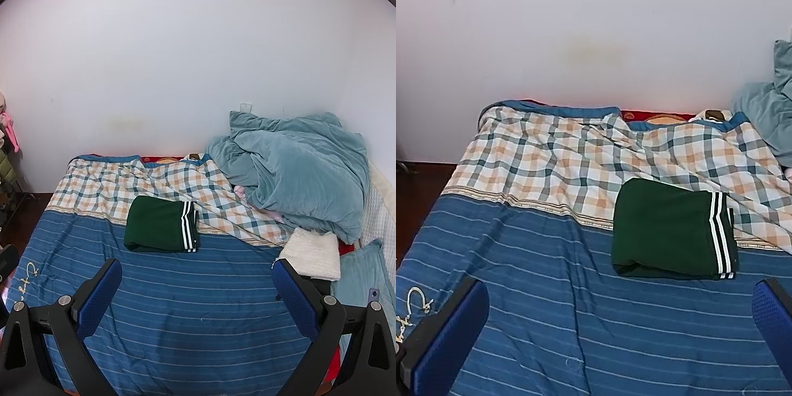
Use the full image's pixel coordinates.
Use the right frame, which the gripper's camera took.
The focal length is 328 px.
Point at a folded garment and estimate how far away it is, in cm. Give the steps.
Pixel: (672, 231)
Opposite edges: (612, 226), (733, 232)
Apparent size = sqrt((733 - 612)**2 + (232 - 226)**2) = 121 px
Actual size ~ 31.3 cm
Distance = focal length * actual size / apparent size = 328 * 31.3 / 121 = 84.8 cm
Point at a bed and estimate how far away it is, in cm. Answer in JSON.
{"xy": [595, 362], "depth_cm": 61.0}
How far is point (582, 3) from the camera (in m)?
1.04
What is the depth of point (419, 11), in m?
1.07
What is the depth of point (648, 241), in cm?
80.3
